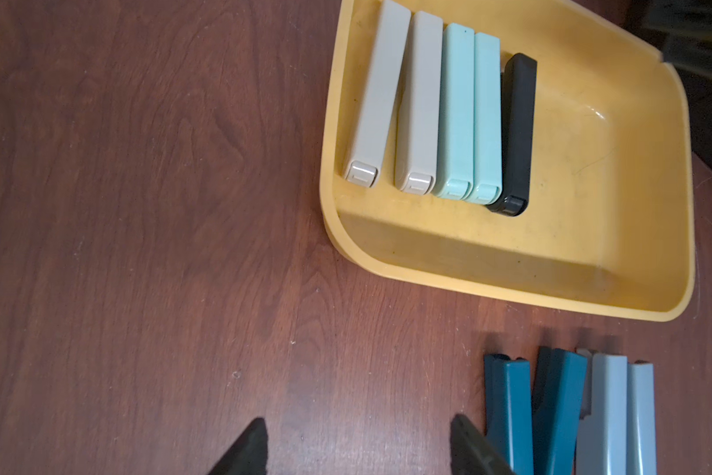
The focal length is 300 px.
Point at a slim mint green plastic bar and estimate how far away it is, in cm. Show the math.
Position in the image: (454, 168)
Opposite edges: (452, 198), (463, 26)
Span in the image = √((463 - 452)² + (198 - 26)²) = 172 px
Real span ≈ 14.6 cm
Distance from the camera = focal length × real span / span in the image = 300 × 14.6 / 172 = 25.5 cm
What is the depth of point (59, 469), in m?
0.182
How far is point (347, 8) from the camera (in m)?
0.191
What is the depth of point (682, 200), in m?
0.282
